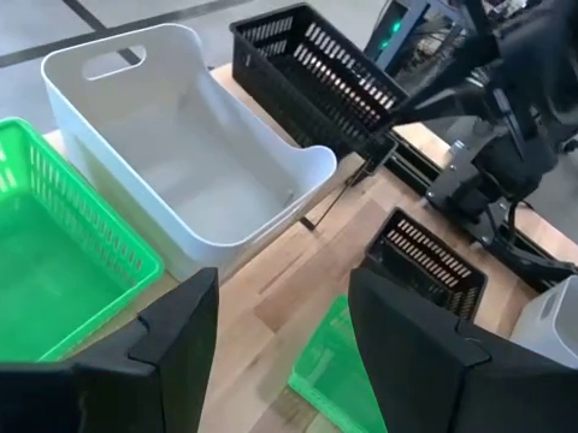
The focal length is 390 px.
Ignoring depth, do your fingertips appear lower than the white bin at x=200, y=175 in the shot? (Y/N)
Y.
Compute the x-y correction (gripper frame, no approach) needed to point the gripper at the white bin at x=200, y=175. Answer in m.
It's 0.062m to the left and 0.028m down.
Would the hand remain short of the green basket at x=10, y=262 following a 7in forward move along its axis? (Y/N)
N
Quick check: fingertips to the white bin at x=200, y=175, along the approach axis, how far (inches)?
It's 10.0in.
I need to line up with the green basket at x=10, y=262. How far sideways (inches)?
7.0in to the left, approximately.
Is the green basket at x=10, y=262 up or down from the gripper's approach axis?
You'd move down.
